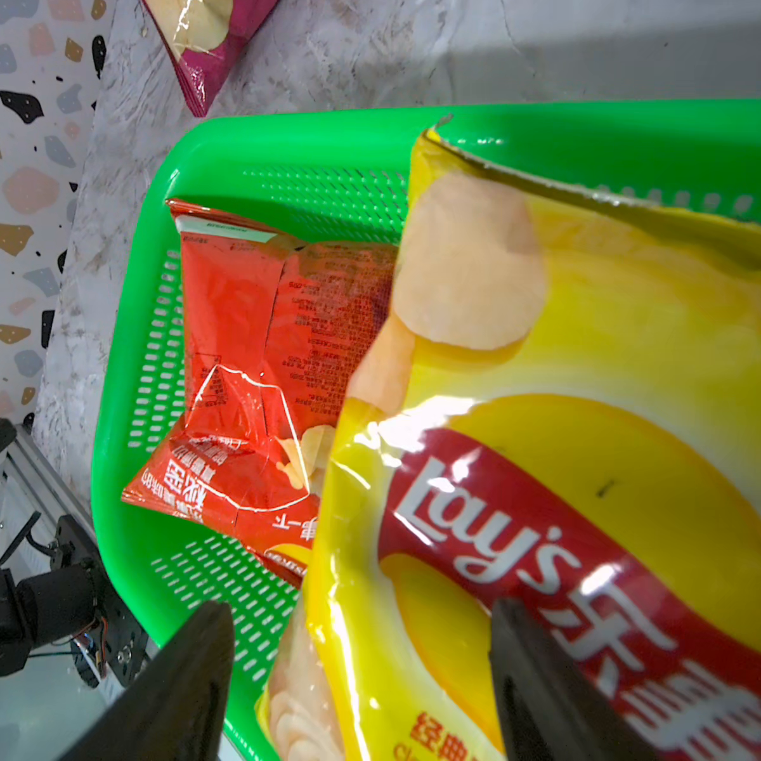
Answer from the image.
TCP advance needed to reach the red bag at (283, 302): 14.7 cm
fingertips → the yellow bag at (656, 432): 6.9 cm
hand lateral shift for the red bag at (283, 302): 4.1 cm to the left
